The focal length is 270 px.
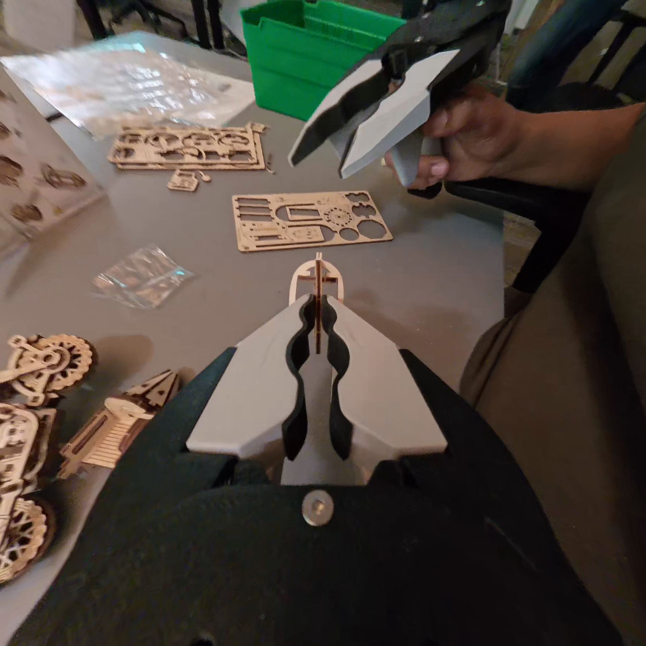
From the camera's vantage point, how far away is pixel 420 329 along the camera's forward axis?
9.53 inches

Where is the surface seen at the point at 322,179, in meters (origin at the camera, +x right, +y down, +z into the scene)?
(-0.001, -0.186, 0.351)

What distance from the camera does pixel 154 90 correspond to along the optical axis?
42.5 centimetres

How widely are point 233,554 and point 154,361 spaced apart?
18.8 cm

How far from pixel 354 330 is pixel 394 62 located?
0.21 meters

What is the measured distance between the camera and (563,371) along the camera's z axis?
0.16 m

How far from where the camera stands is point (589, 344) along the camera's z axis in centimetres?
15.9

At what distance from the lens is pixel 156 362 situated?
198 mm

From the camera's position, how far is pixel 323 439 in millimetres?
183

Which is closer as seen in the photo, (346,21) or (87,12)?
(346,21)

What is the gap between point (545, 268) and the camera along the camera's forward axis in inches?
14.19

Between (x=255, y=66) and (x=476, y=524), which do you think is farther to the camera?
(x=255, y=66)

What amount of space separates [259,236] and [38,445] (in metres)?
0.22

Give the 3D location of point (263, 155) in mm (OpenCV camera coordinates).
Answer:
(-80, -226, 364)

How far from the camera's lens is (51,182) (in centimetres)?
24.9

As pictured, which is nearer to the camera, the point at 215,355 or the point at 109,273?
the point at 215,355

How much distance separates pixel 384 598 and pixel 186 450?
0.05 metres

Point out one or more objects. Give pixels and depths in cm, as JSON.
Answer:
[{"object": "punched parts sheet", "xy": [311, 220], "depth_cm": 30.2}, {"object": "grey table", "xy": [436, 279], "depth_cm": 27.8}]
